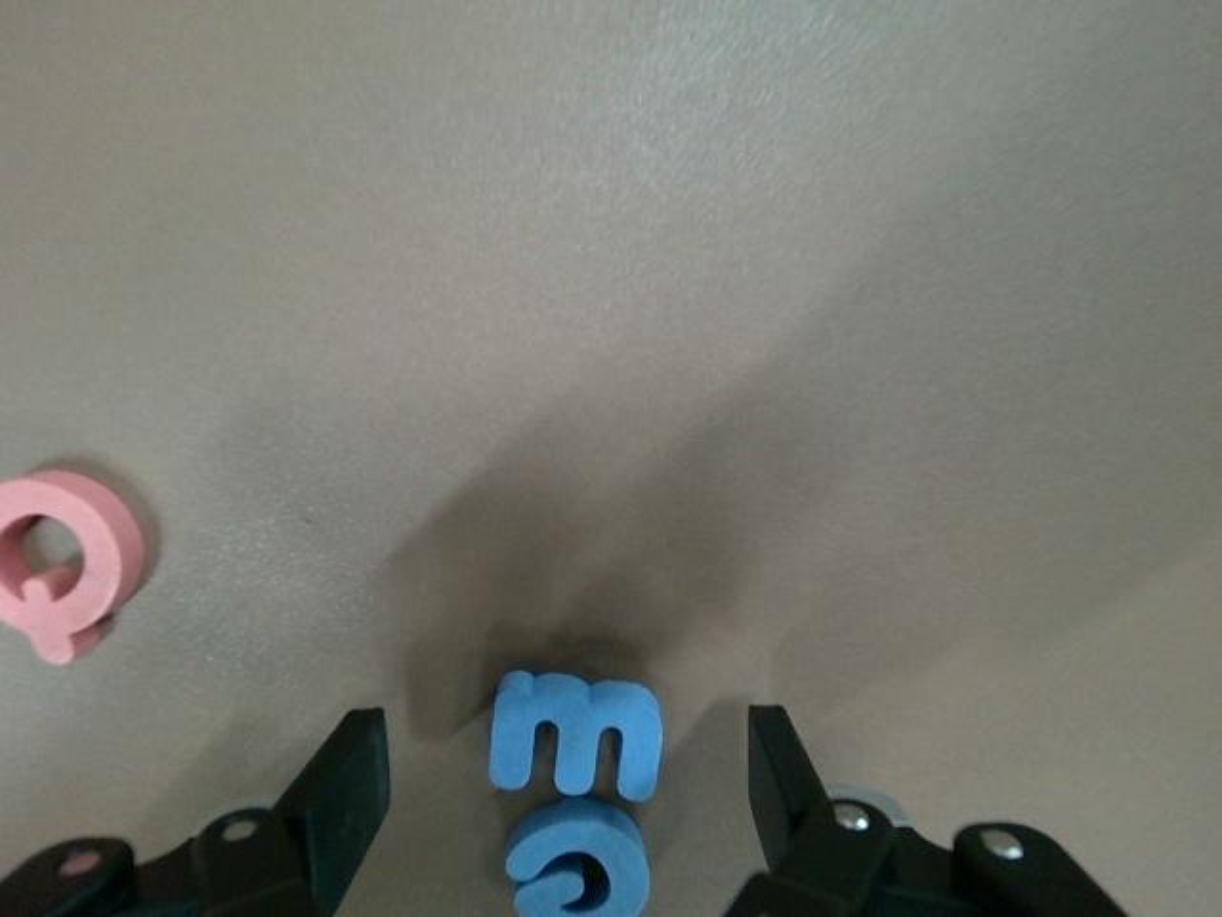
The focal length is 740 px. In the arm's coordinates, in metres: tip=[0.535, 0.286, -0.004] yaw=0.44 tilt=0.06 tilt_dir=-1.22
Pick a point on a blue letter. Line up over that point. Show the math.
Blue letter: at (583, 711)
Where the gripper would land: (566, 730)
Gap right in the picture ~ 0.004 m
Gap up in the picture ~ 0.009 m
Picture right, in the arm's axes = (cos(yaw), sin(yaw)) = (cos(0.44), sin(0.44)) = (0.905, 0.426)
Picture up, in the arm's axes = (-sin(yaw), cos(yaw)) = (-0.426, 0.905)
Move = gap right * picture right + gap up * picture up = 0.004 * (0.905, 0.426) + 0.009 * (-0.426, 0.905) = (0.000, 0.010) m
Target = tip + move = (0.535, 0.286) + (0.000, 0.010) = (0.535, 0.296) m
Distance to move = sqrt(0.000**2 + 0.010**2) = 0.010 m
Already lined up (within 0.02 m)? 0.010 < 0.02, so yes
